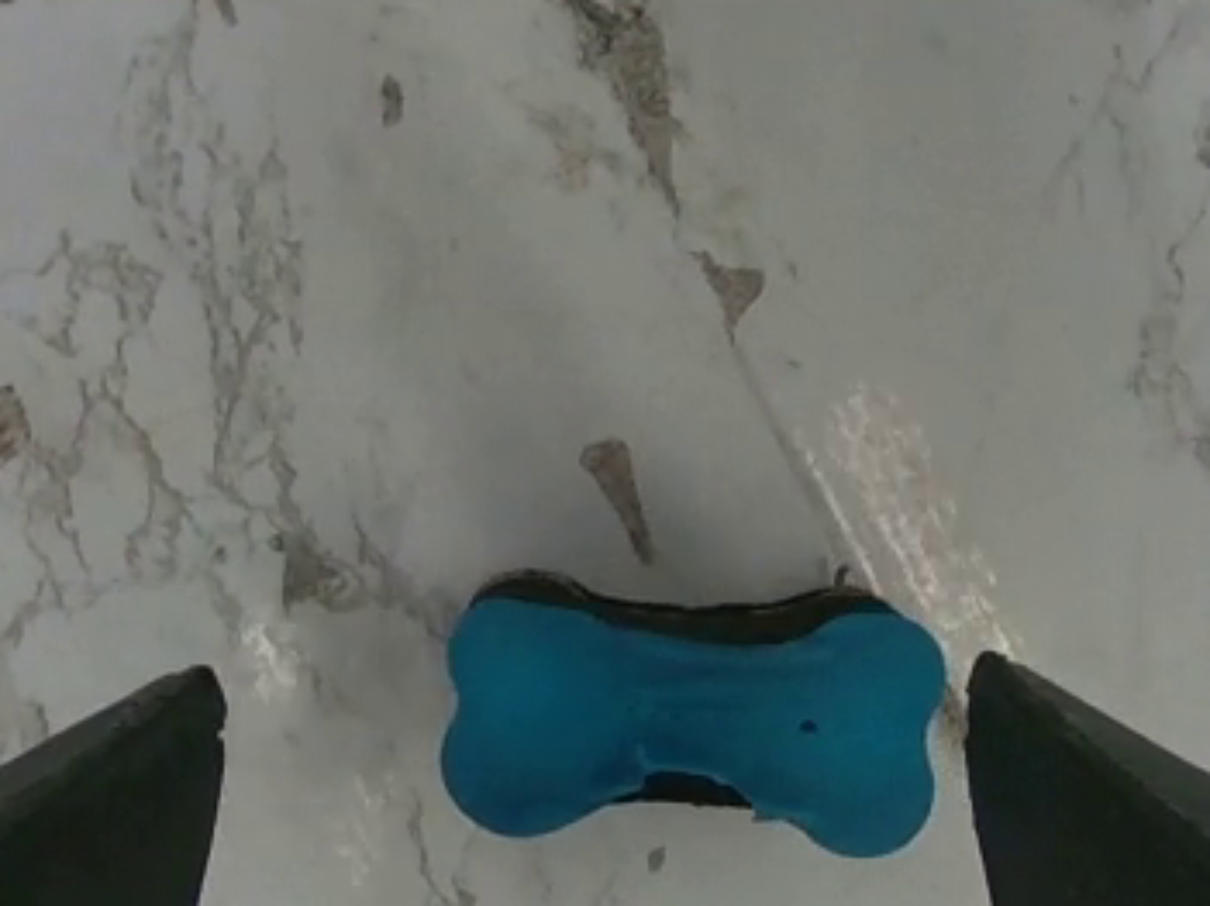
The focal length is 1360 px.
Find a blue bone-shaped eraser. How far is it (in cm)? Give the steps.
Position in the image: (787, 714)
Edges: (459, 699), (927, 727)
Size in pixels = √((927 - 459)² + (727 - 699)²) = 469 px
True size ≈ 6.9 cm
Distance = focal length · true size / size in pixels = 1360 · 6.9 / 469 = 20.0 cm
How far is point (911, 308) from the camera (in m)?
0.214
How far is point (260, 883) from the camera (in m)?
0.217
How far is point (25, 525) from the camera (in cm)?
21.1
